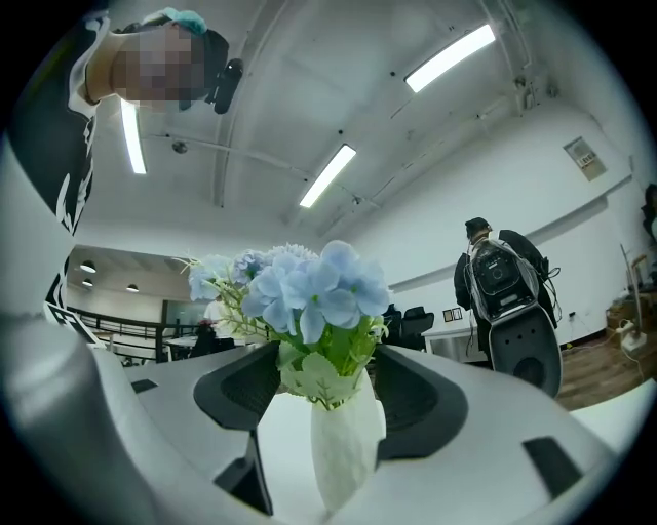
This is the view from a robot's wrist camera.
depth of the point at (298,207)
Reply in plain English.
3.11m.

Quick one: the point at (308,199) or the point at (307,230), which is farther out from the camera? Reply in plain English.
The point at (307,230) is the farther one.

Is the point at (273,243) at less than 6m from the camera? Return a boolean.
true

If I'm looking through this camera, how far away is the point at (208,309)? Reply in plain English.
Somewhere near 2.00m.

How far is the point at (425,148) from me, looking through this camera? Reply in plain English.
1.83m from the camera.

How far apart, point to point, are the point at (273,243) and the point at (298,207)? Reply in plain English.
About 0.92m apart.

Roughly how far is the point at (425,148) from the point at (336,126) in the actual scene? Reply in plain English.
roughly 1.42m

